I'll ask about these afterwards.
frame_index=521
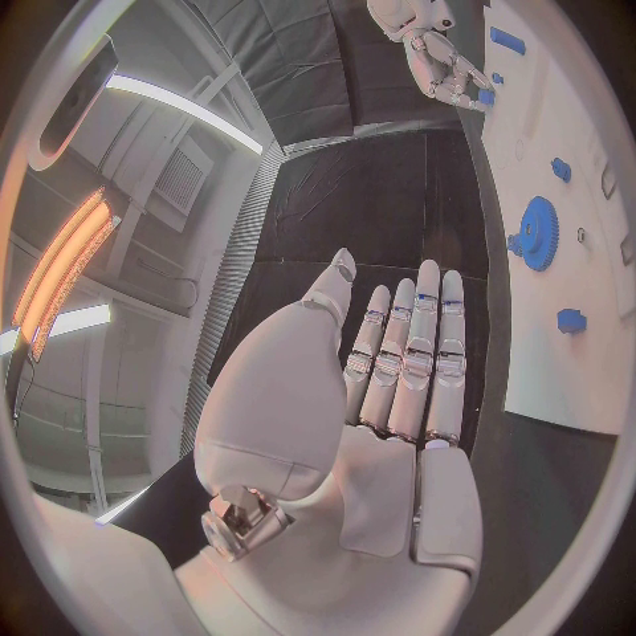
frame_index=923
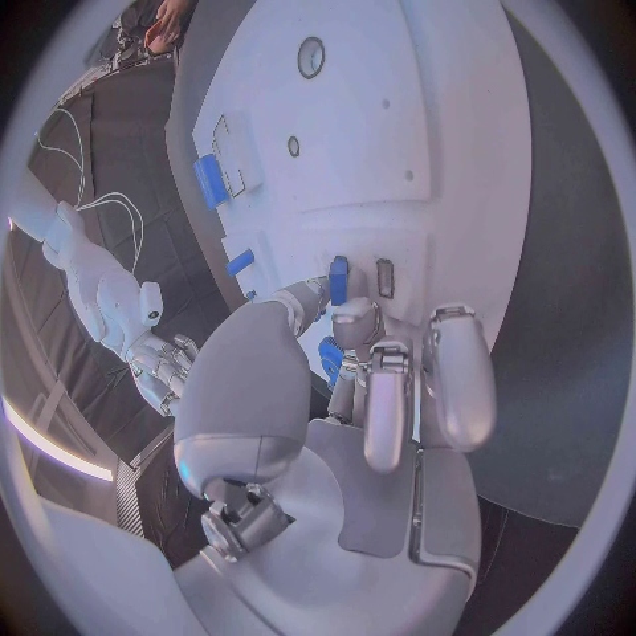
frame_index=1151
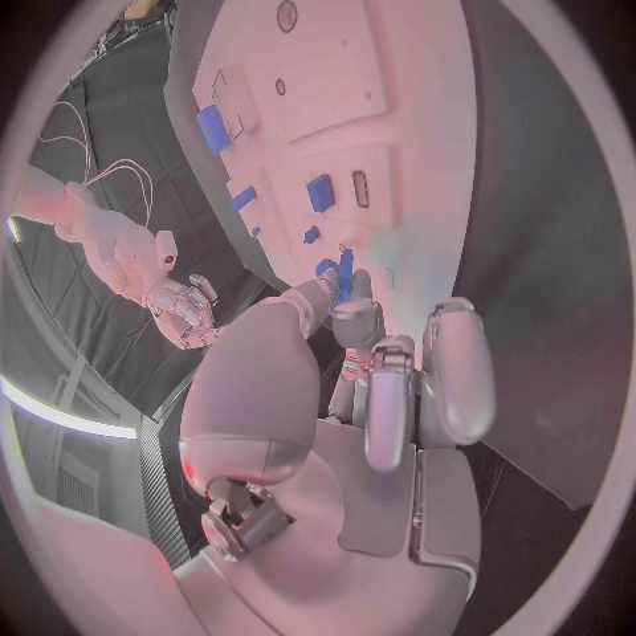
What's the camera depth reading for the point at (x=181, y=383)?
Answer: 43.0 inches
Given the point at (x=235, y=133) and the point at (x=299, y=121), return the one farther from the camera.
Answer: the point at (x=235, y=133)
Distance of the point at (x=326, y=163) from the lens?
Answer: 4.9 inches
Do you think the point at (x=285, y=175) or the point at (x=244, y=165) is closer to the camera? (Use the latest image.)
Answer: the point at (x=285, y=175)
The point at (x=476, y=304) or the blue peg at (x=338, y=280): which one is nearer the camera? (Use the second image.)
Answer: the point at (x=476, y=304)
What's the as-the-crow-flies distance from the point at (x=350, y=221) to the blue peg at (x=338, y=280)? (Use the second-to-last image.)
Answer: 1.3 inches
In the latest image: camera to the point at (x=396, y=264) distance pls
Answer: 6.0 inches
